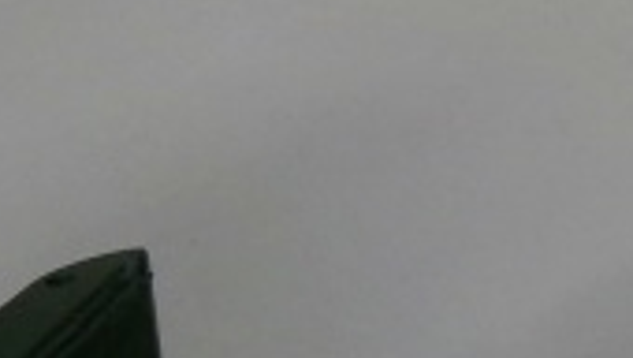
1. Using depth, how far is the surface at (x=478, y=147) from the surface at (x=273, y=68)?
approximately 5.0 cm
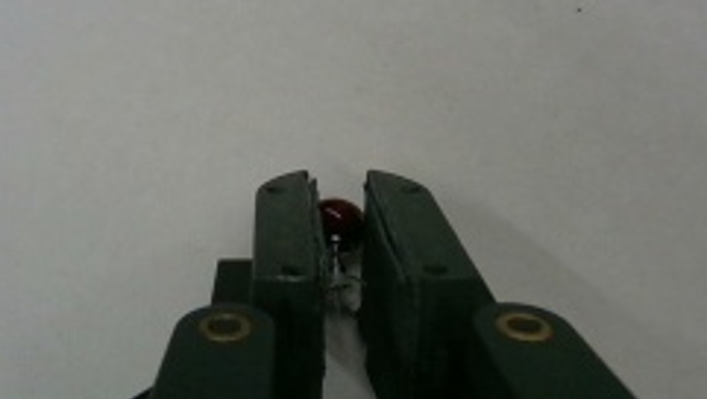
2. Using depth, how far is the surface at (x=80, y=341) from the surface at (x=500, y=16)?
approximately 10.6 cm
